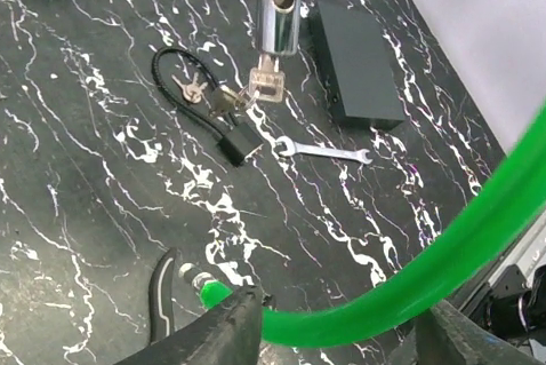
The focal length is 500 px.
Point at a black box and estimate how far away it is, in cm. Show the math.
Pixel: (358, 78)
Endpoints: (341, 5), (369, 126)
Apparent size = √((369 − 341)² + (126 − 5)²) = 124 px
True size ≈ 16.8 cm
Depth = focal length × true size ÷ apparent size = 500 × 16.8 ÷ 124 = 67.7 cm
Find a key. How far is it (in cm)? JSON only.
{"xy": [266, 79], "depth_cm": 27.0}
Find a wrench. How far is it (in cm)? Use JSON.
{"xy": [294, 148], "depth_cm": 56.6}
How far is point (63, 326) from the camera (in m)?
0.386
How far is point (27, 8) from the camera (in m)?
0.436
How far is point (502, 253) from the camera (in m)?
0.760
